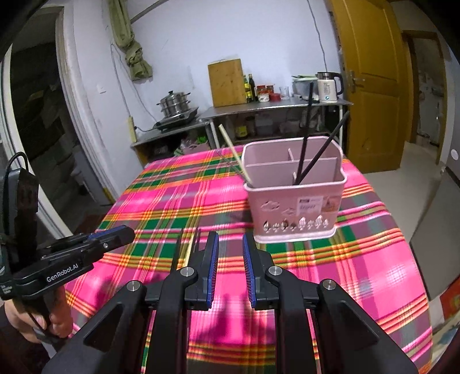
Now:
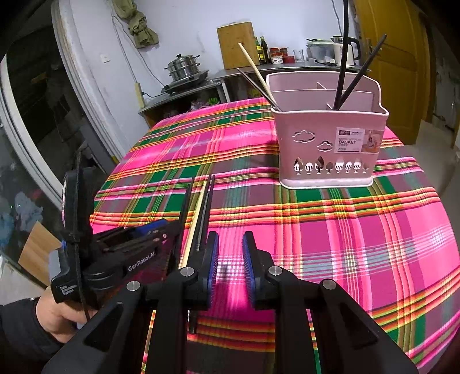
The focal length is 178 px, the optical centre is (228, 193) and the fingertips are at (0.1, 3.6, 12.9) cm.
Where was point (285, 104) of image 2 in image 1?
[258, 176]
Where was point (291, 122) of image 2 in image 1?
[260, 196]
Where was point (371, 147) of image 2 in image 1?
[330, 208]
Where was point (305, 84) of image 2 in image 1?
[276, 154]
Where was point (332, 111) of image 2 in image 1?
[293, 186]
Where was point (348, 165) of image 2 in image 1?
[310, 223]
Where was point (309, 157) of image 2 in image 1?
[276, 219]
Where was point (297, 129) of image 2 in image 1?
[265, 201]
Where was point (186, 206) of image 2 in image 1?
[177, 254]
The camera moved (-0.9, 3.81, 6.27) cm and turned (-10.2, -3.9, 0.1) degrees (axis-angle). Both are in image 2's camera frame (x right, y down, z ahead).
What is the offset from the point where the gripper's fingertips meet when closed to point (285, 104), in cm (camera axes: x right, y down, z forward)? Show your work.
Same point in image 1: (258, 176)
Lens distortion: too large to triangulate
Depth ≈ 19.4 cm
Right of the camera ≈ 7.1 cm
Down from the camera ≈ -11.2 cm
Offset = (right, down, depth) - fingertips = (7.1, -11.2, 19.4) - (0.1, 3.6, 12.9) = (7.0, -14.8, 6.5) cm
If I closed now, would that point be between the fingertips? no
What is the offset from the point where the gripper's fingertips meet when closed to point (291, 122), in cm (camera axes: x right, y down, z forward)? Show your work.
Same point in image 1: (260, 196)
Lens distortion: too large to triangulate
Depth ≈ 17.0 cm
Right of the camera ≈ 6.7 cm
Down from the camera ≈ -7.6 cm
Offset = (right, down, depth) - fingertips = (6.7, -7.6, 17.0) - (0.1, 3.6, 12.9) = (6.6, -11.2, 4.1) cm
If I closed now, would that point be between the fingertips? no
